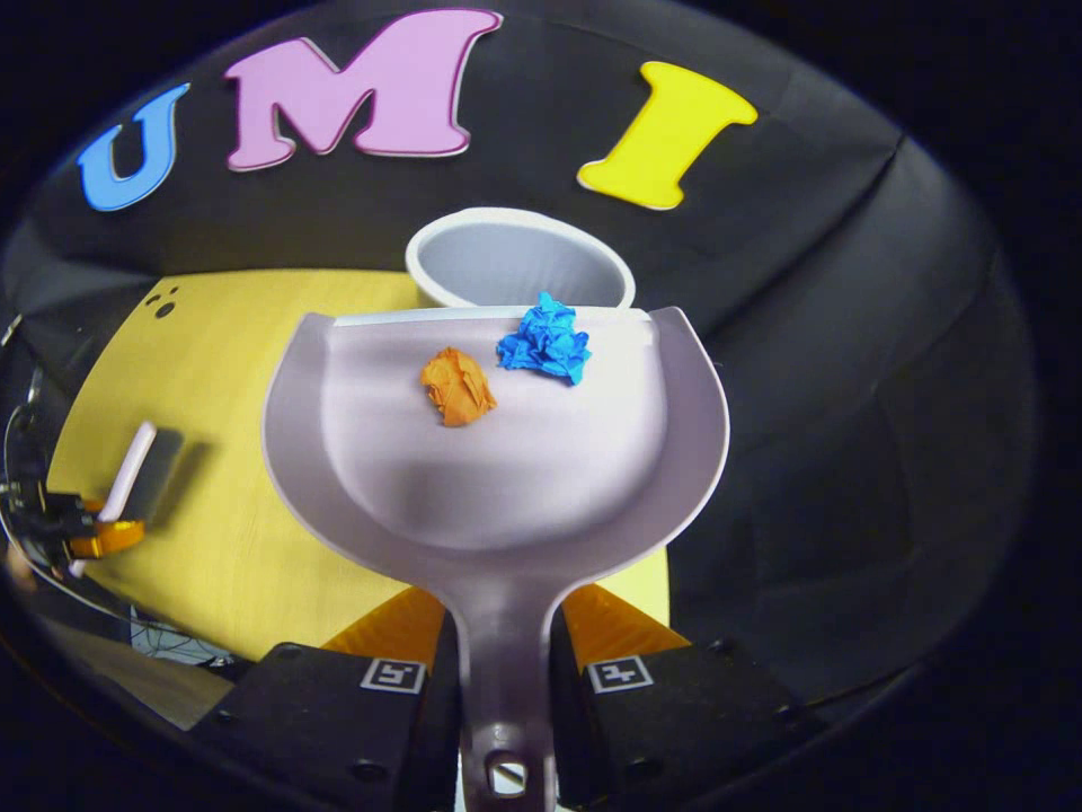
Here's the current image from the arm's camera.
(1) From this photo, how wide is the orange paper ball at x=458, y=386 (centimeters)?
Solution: That'd be about 3.0 centimeters.
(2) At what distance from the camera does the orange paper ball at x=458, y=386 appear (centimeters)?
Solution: Maybe 17.7 centimeters.
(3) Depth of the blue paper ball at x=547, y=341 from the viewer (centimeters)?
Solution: About 17.6 centimeters from the camera.
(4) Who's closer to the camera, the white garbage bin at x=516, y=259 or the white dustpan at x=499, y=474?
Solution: Looks like the white dustpan.
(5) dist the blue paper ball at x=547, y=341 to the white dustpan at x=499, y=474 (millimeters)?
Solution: approx 78 millimeters
